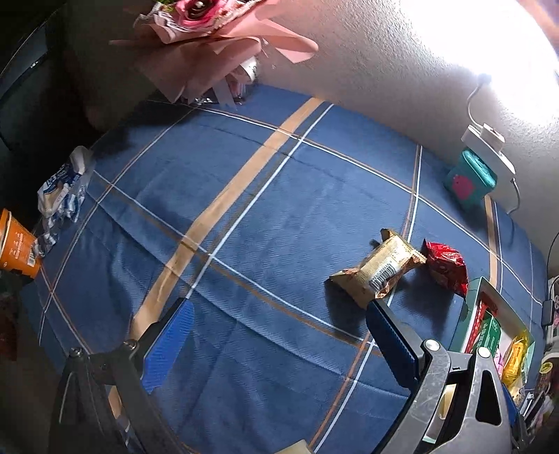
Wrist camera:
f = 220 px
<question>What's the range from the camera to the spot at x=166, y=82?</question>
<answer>22.0 cm</answer>
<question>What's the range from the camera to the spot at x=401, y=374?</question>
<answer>6.5 cm</answer>
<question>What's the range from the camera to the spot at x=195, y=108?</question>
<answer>35.5 cm</answer>
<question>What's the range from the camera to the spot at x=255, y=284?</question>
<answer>22.1 cm</answer>
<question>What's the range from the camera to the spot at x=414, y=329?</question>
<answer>20.2 cm</answer>
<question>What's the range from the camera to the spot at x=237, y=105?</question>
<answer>35.7 cm</answer>
